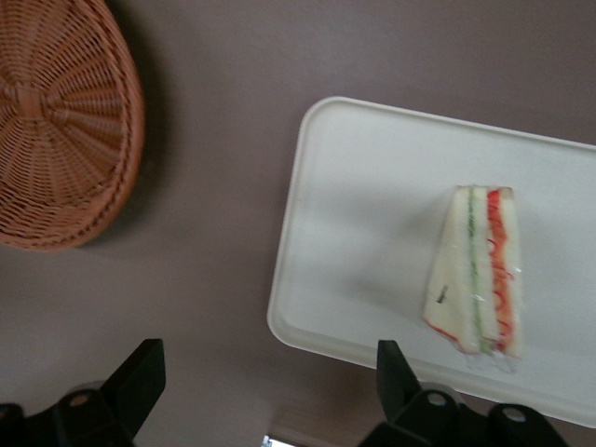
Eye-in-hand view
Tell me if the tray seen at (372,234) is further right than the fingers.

yes

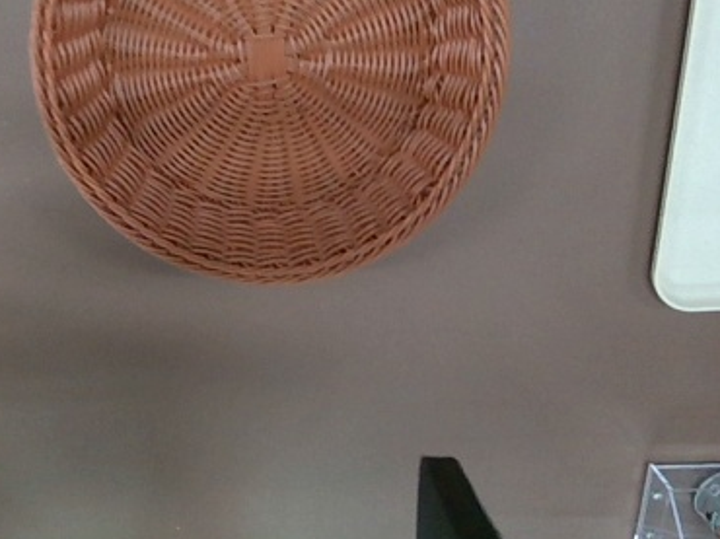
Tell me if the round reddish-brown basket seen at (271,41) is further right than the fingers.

yes

